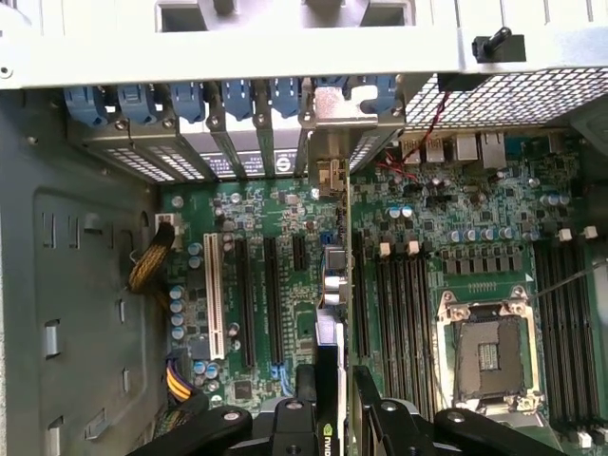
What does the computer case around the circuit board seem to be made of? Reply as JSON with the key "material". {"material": "metal"}
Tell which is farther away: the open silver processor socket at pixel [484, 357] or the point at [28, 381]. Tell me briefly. The open silver processor socket at pixel [484, 357] is the farther one.
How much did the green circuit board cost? The photo can't show that.
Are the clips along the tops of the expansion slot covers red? No, the clips are blue.
